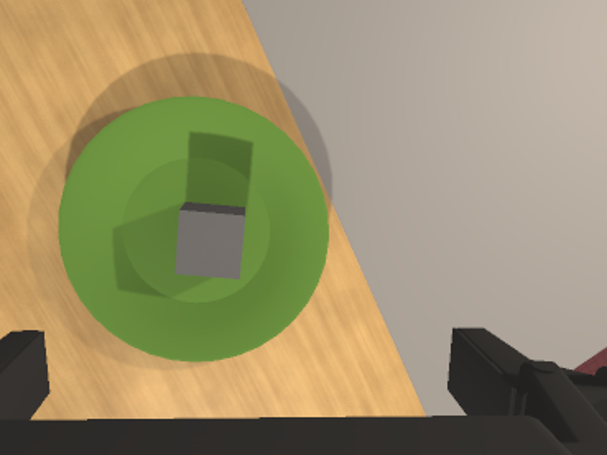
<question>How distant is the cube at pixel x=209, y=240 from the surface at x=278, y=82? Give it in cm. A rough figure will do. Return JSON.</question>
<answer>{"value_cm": 12}</answer>
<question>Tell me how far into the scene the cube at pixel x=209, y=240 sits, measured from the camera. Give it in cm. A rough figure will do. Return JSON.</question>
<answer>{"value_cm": 36}</answer>
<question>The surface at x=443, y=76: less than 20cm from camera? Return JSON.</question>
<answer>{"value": false}</answer>
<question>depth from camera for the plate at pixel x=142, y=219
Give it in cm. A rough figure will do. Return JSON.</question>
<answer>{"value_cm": 40}</answer>
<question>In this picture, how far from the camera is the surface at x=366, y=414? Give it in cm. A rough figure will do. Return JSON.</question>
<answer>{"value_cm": 45}</answer>
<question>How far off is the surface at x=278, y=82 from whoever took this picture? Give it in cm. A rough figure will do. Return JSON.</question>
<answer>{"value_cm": 40}</answer>
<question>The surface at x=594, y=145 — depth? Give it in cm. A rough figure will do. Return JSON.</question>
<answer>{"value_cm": 43}</answer>
